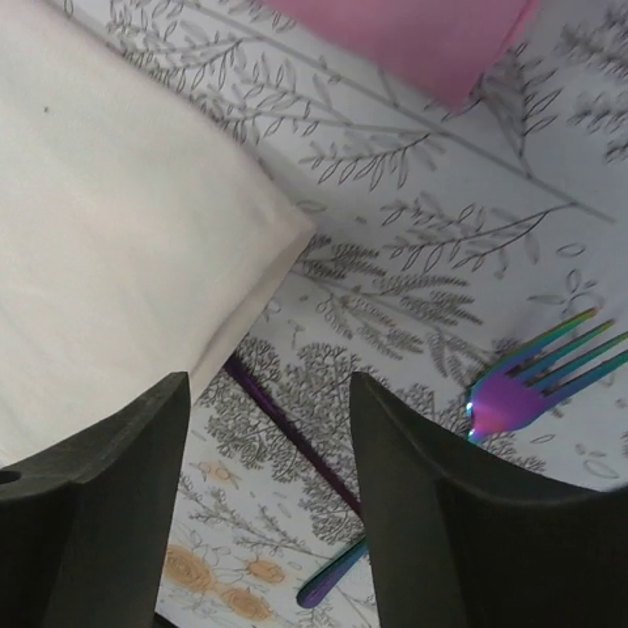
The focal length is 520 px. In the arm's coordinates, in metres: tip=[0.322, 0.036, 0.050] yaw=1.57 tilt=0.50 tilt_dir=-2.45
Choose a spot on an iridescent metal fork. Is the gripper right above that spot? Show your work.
Iridescent metal fork: pixel (534, 380)
Going straight down, the gripper lands at: (306, 323)
Gap right in the picture ≈ 0.076 m
Gap up in the picture ≈ -0.006 m
Picture right, in the arm's axes = (cos(yaw), sin(yaw)) = (cos(1.57), sin(1.57)) = (0.001, 1.000)
Picture up, in the arm's axes = (-sin(yaw), cos(yaw)) = (-1.000, 0.001)
Move = gap right × picture right + gap up × picture up = 0.076 × (0.001, 1.000) + (-0.006) × (-1.000, 0.001) = (0.006, 0.076) m
Target = tip + move = (0.322, 0.036) + (0.006, 0.076) = (0.328, 0.112) m
Length of the move = √(0.006² + 0.076²) = 0.076 m
Lined up (within 0.02 m)? 0.076 ≥ 0.02, so no
